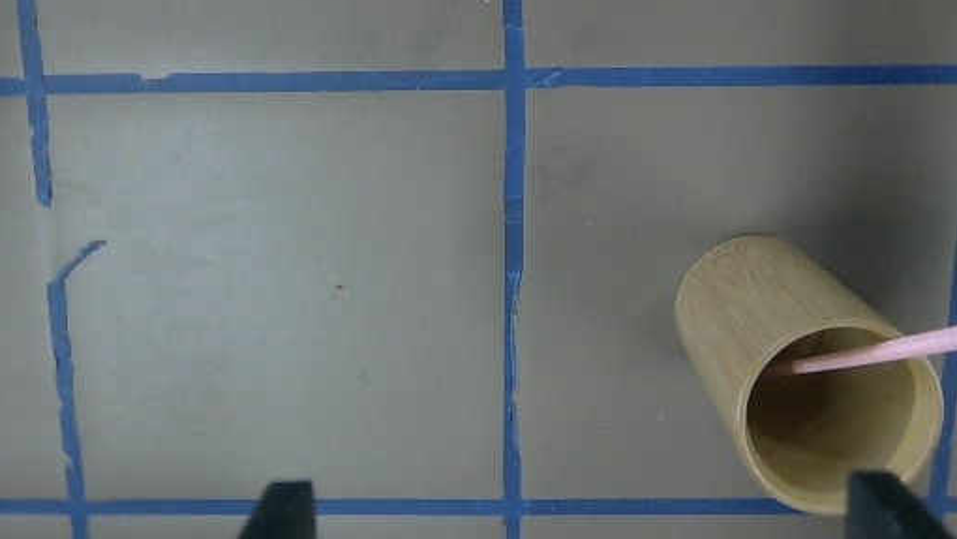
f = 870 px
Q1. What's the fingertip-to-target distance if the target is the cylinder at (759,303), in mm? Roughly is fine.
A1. Something like 230 millimeters.

